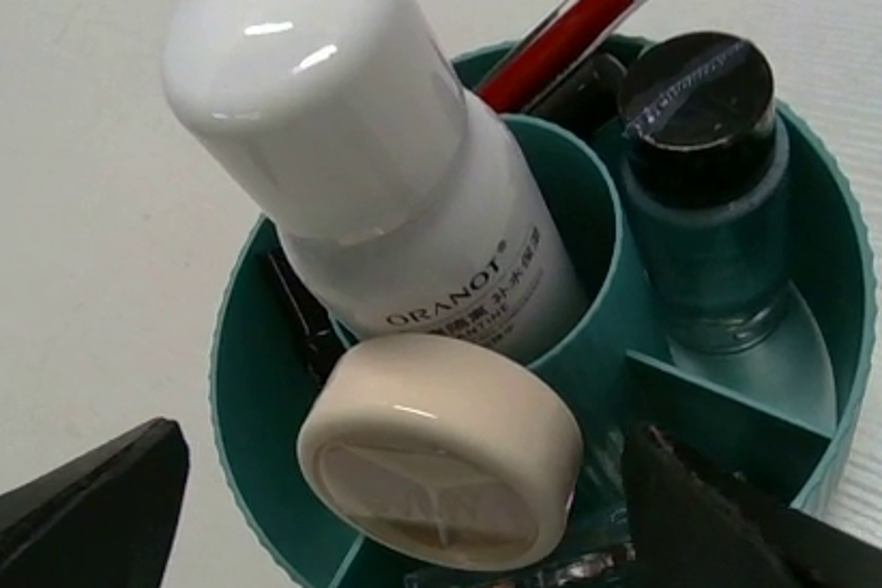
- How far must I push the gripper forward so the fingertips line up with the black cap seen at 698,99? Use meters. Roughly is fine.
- 0.06 meters.
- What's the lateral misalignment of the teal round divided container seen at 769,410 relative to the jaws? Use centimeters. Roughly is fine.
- Right by 7 centimeters.
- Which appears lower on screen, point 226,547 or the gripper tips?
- Point 226,547.
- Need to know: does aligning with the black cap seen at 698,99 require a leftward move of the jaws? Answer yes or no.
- No.
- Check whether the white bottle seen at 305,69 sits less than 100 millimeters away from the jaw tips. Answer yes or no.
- Yes.
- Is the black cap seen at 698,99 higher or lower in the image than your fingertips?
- Higher.
